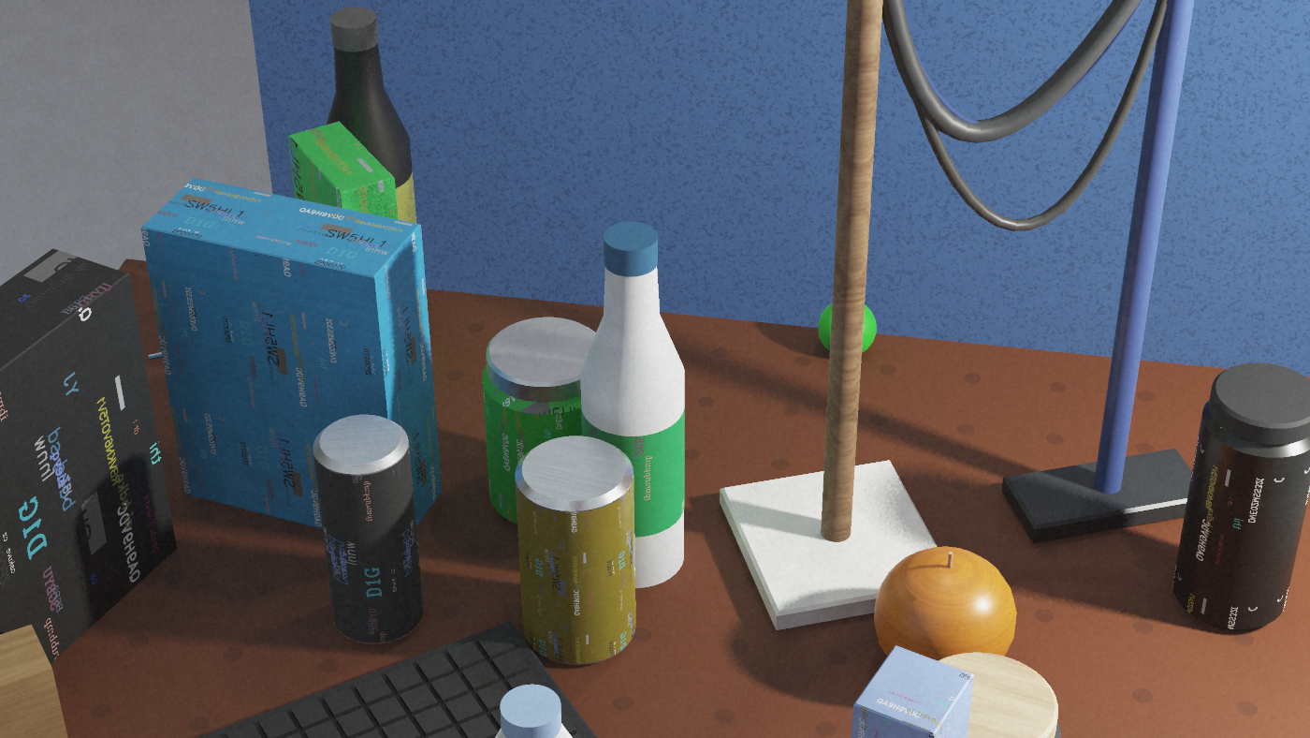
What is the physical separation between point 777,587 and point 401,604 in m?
0.220

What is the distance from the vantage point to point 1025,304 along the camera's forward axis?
1.901 metres

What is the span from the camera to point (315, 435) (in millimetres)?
1337

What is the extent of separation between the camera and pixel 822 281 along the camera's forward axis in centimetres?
192.4

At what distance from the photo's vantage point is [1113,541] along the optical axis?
1368 millimetres

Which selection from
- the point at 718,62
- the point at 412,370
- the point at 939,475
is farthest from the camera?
the point at 718,62

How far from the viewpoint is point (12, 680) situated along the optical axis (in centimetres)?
119.6

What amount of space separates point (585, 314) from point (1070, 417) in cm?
34.7

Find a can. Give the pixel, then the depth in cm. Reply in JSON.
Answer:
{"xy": [576, 549], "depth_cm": 122.6}

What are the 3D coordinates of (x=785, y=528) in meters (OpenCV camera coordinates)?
(0.080, 0.097, 1.357)

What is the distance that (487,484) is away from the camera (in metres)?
1.417

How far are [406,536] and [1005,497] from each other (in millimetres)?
387

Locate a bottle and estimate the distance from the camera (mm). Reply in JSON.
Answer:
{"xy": [639, 397], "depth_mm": 1254}

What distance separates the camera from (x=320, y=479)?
1.234m

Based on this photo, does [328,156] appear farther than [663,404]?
Yes

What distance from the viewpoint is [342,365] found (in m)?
1.295

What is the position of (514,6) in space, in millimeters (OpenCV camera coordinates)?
(-115, -297, 1823)

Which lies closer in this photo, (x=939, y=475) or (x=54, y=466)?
(x=54, y=466)

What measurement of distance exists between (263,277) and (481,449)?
22.7 centimetres
